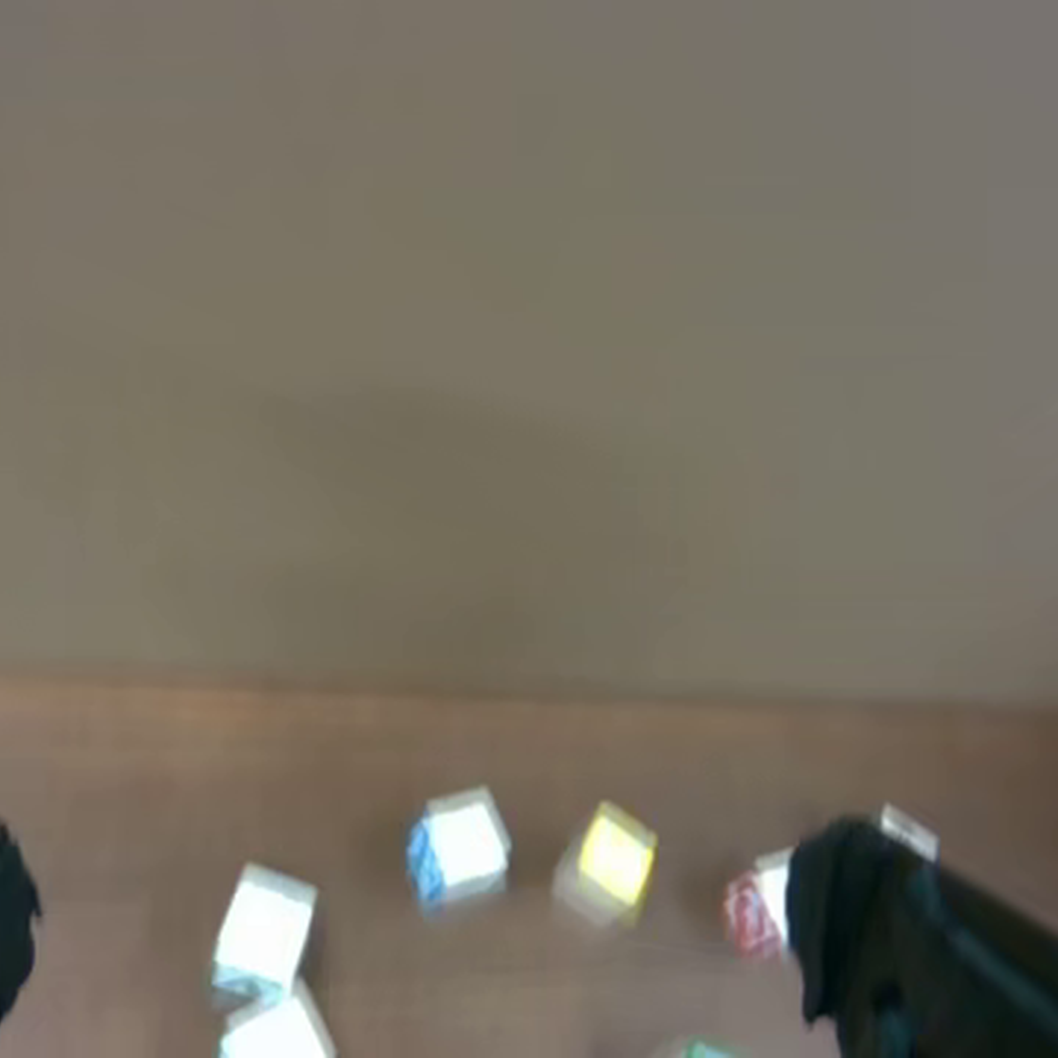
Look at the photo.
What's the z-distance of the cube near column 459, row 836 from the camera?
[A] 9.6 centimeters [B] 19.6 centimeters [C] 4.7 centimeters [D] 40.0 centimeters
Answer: D
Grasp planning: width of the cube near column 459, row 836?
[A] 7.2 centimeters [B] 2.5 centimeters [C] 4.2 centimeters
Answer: C
